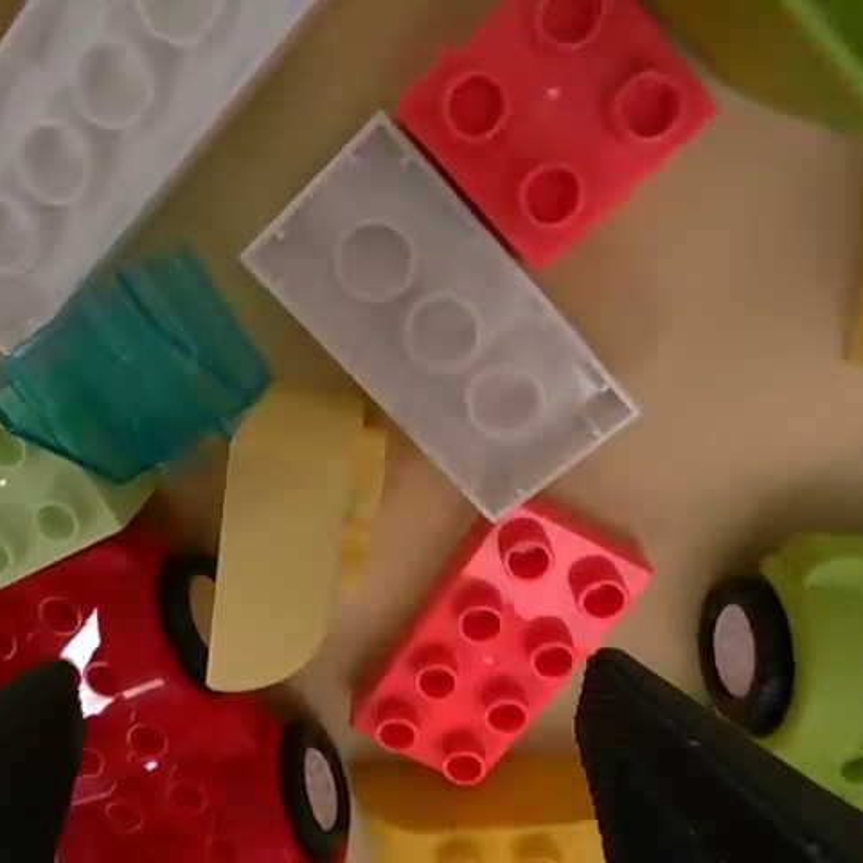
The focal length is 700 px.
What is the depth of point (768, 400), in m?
0.128
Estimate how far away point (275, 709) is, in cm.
16.5
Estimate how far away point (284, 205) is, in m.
0.124
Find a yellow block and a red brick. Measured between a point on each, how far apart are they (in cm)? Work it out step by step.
Yellow block: pixel (484, 813), depth ≈ 15.0 cm
Red brick: pixel (502, 639), depth ≈ 13.9 cm
Difference in the image plane ≈ 4.1 cm
Depth difference = 15.0 - 13.9 = 1.1 cm
Total distance = √(difference in the image plane² + depth difference²) = √(4.1² + 1.1²) = 4.2 cm
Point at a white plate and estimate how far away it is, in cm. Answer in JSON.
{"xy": [441, 326], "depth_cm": 11.7}
